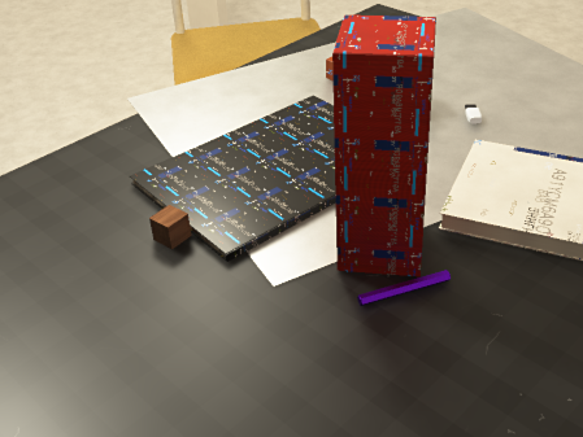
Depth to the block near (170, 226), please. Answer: 68.6 cm.
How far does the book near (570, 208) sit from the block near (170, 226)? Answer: 36.1 cm.
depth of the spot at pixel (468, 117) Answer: 85.0 cm.
